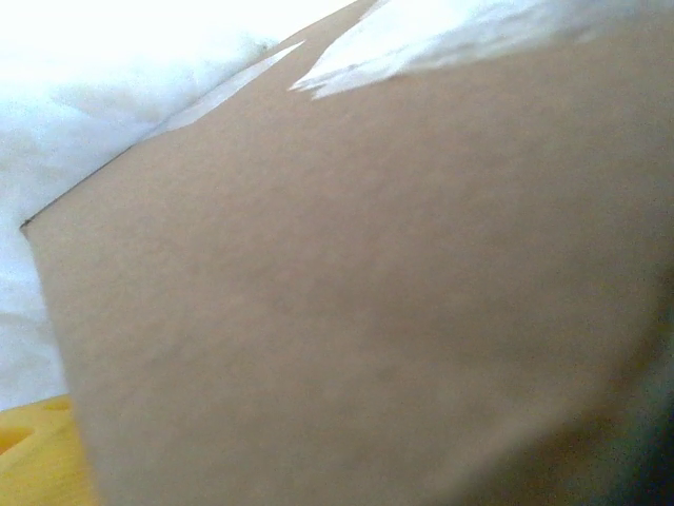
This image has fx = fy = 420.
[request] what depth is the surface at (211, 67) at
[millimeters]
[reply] Roughly 166 millimeters.
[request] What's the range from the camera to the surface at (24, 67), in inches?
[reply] 5.1 inches, roughly.
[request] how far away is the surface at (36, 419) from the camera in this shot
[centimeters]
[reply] Looks like 7.3 centimeters.
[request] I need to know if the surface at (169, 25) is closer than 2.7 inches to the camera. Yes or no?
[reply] no
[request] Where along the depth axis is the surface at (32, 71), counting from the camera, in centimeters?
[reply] It's roughly 13.0 centimeters from the lens.
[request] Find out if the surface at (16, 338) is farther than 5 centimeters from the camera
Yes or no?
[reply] yes
